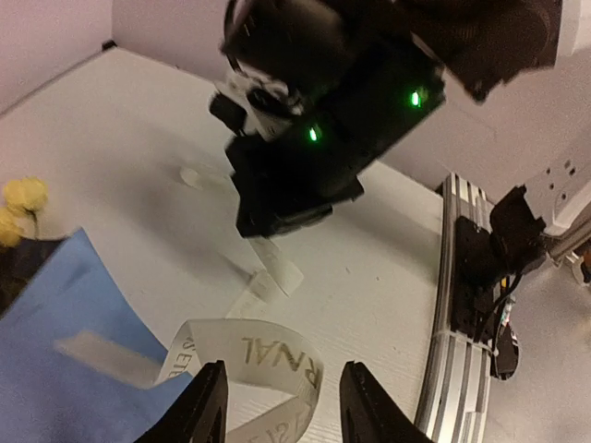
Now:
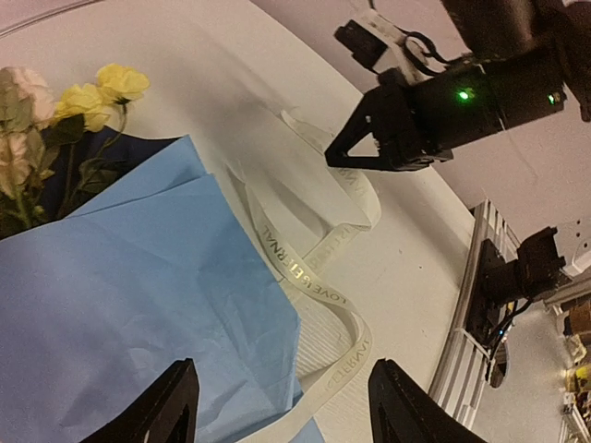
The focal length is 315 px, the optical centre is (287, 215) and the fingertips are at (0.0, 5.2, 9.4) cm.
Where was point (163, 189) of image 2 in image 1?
[61, 289]
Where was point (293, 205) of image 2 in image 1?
[208, 263]
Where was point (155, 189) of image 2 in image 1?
[54, 291]
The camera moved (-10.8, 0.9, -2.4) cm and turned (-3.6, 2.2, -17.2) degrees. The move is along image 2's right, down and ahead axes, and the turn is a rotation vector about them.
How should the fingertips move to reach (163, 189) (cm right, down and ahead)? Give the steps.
Same point in image 1: (61, 289)
Lens distortion: too large to triangulate
Depth ≈ 22.6 cm
Right of the camera ≈ -9.4 cm
Down from the camera ≈ -2.0 cm
From the fingertips = (right, down, depth) − fingertips = (-9.4, -2.0, 22.6) − (0.0, 5.2, 9.4) = (-9.4, -7.2, 13.2) cm
Between the fingers? no
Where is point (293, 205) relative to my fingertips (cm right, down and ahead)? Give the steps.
Same point in image 1: (208, 263)
Lens distortion: small
With the camera's turn undone = (208, 263) rotated by (3.6, -2.2, 17.2) degrees = (188, 216)
Parallax in x = 188 − 293 = -105 px
Pixels from centre = 188 − 287 = -99 px
Depth = (focal length × move right − pixels from centre × move ahead) / parallax = (315 × (-10.8) − (-99) × (-2.4)) / (-105) = (-3402 − 237.6) / (-105) = -3639.6 / (-105) = 34.7 cm
Right of the camera = (x − centre x) × depth / focal length = (293 − 287) × 34.7 / 315 = 0.7 cm
Down from the camera = (y − centre y) × depth / focal length = (205 − 215) × 34.7 / 315 = -1.1 cm
From the fingertips = (right, down, depth) − fingertips = (0.7, -1.1, 34.7) − (0.0, 5.2, 9.4) = (0.7, -6.3, 25.3) cm
Between the fingers? no
